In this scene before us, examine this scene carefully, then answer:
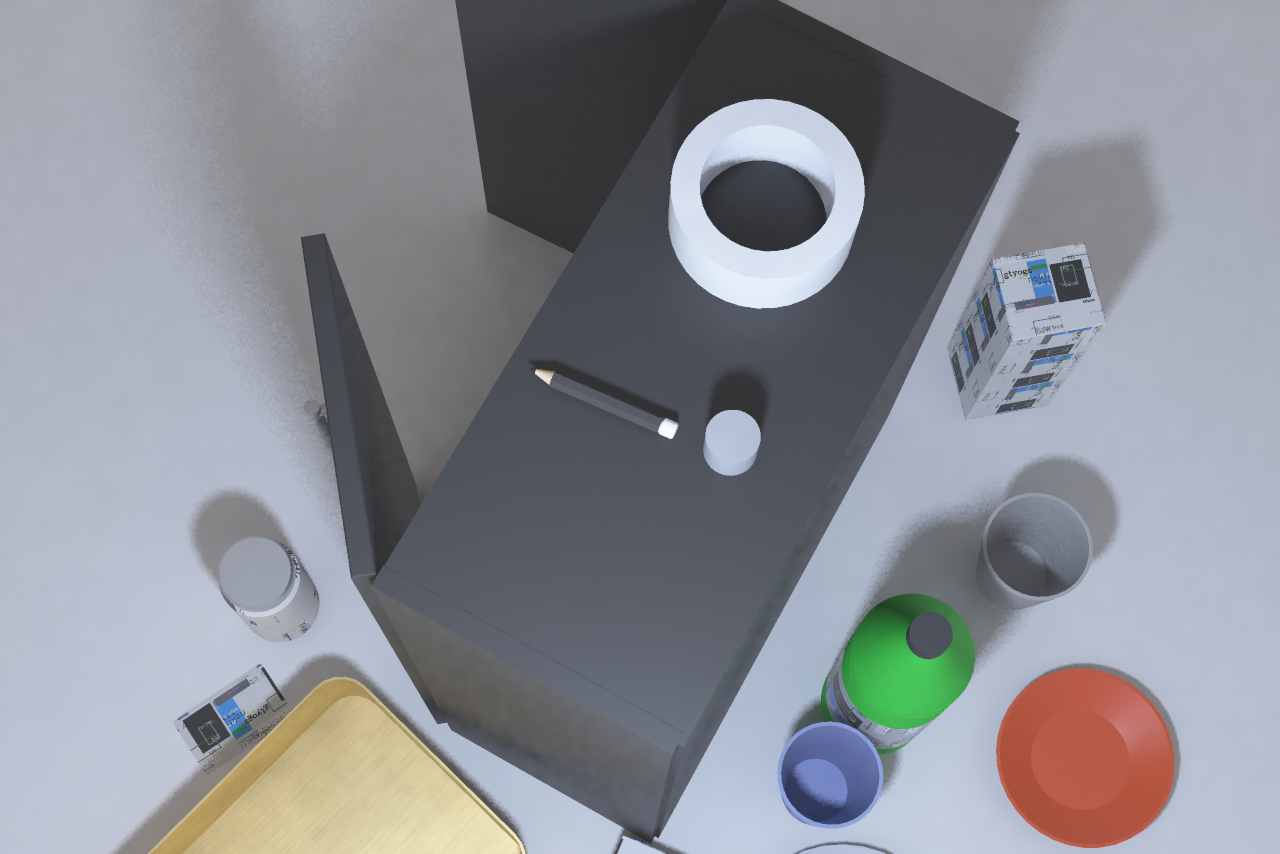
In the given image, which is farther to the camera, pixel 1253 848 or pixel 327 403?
pixel 1253 848

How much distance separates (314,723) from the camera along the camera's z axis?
165.5 centimetres

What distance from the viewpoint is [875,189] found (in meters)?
1.172

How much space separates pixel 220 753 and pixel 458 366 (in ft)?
1.259

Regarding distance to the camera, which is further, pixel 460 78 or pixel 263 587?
pixel 460 78

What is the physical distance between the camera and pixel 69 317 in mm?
1754

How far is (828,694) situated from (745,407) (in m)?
0.536

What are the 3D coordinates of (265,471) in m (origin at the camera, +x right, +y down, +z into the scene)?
(-0.320, 0.038, 1.718)

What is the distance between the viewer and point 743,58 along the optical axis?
1.194m

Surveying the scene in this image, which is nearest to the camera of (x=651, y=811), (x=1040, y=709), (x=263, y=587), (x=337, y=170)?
(x=651, y=811)

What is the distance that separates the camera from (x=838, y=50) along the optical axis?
1196 millimetres

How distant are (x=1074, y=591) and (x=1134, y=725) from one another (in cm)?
12.2

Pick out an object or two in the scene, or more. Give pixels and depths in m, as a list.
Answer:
- box (1025, 330): 1.535 m
- card (232, 719): 1.657 m

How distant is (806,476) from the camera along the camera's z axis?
1122 mm

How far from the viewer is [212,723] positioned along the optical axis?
1656mm

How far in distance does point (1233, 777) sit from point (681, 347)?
2.526 ft

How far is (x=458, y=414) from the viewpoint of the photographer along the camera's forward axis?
1.734 m

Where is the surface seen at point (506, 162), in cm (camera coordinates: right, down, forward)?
(-11.0, -21.8, 165.1)
